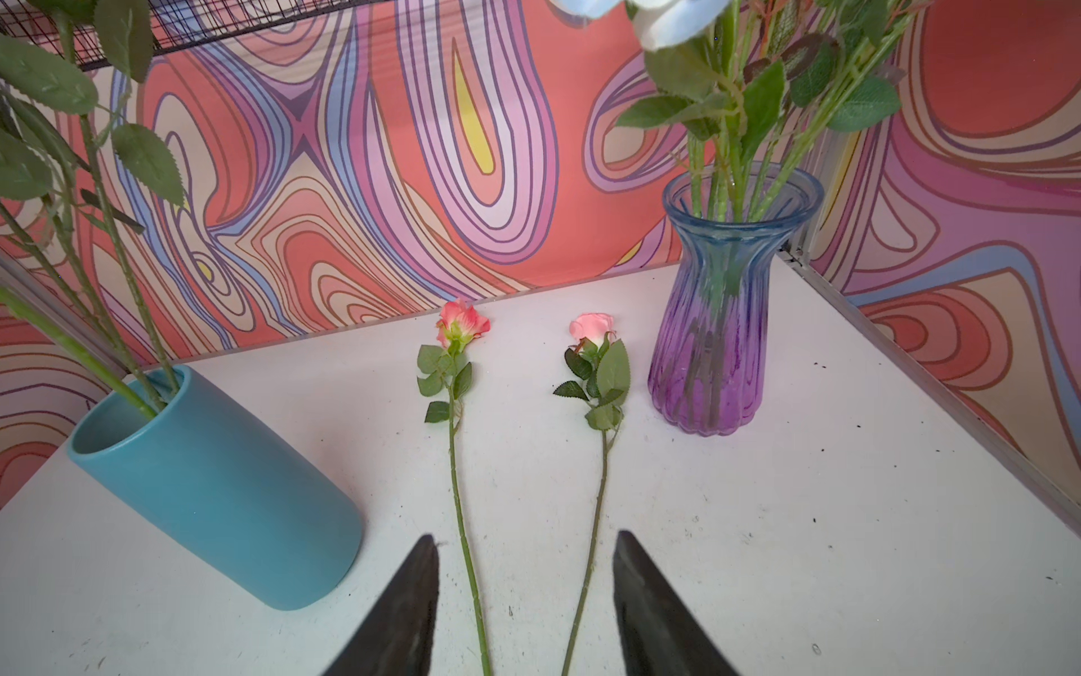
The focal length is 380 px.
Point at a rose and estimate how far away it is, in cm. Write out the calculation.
Pixel: (459, 325)
Opposite edges: (445, 305), (471, 340)
Size in pixels = sqrt((471 - 445)^2 + (340 - 305)^2) = 44 px
Actual size: about 6.2 cm
Distance from the camera = focal length * actual size / size in pixels = 380 * 6.2 / 44 = 53.5 cm
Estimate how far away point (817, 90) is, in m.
0.245
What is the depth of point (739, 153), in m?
0.203
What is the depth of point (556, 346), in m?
0.516
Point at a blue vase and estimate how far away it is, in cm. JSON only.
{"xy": [200, 468], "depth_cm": 24.0}
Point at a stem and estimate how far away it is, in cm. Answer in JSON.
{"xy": [606, 442], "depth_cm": 39.3}
